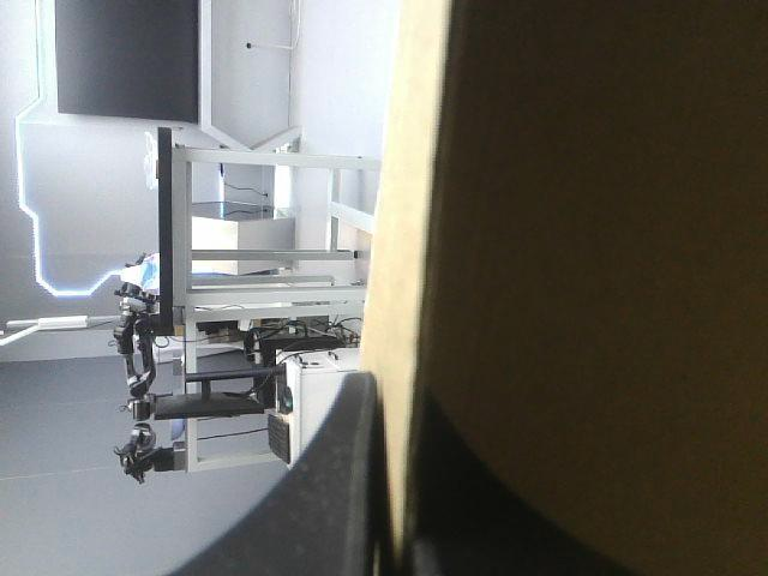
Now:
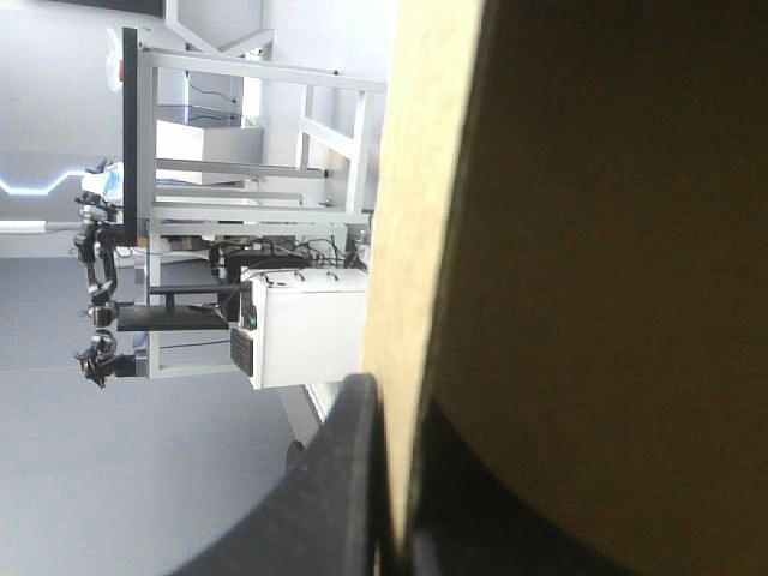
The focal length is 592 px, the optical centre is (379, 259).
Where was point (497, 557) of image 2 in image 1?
on the gripper
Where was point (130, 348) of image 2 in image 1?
[168, 441]
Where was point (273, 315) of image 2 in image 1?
[308, 395]
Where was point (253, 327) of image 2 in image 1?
[289, 410]
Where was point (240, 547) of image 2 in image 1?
on the gripper
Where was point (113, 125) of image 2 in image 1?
[152, 224]
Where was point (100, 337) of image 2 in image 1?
[139, 431]
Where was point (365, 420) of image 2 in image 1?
on the gripper
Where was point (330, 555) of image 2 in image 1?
on the gripper
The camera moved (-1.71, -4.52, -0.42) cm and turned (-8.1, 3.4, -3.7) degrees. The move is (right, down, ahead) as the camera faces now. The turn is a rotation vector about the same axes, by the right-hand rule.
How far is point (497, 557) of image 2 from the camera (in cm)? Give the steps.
Same point in image 1: it moves with the camera, so can't triangulate
Depth by eye ≈ 6.0 cm
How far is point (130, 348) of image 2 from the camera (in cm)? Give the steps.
Same point in image 1: (168, 441)
Lens distortion: small
Corrected for the turn = (168, 441) rotated by (8.1, -3.4, 3.7) degrees = (126, 341)
Disparity in y = 341 − 348 = -7 px, too small to triangulate
Depth by eye ≈ 319.9 cm
